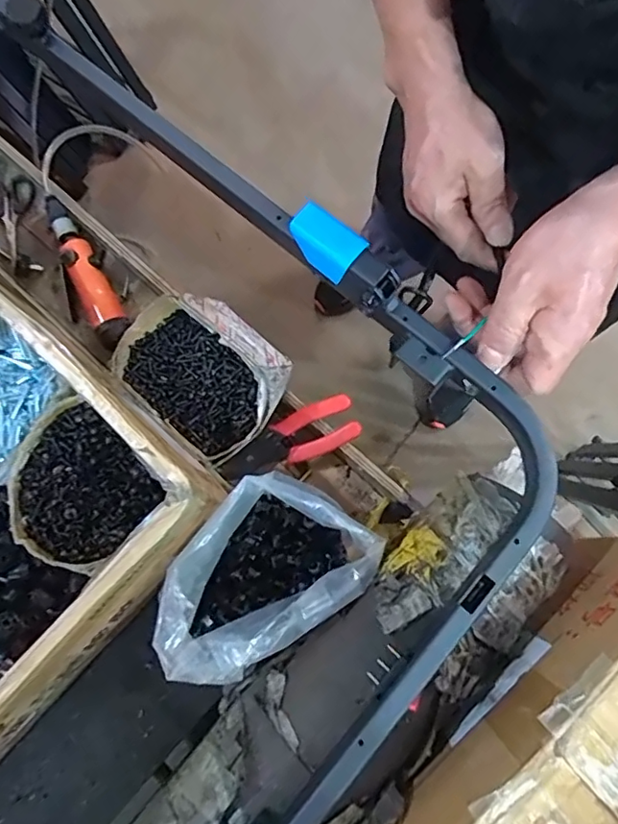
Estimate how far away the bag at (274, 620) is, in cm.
49.3
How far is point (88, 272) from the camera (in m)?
0.668
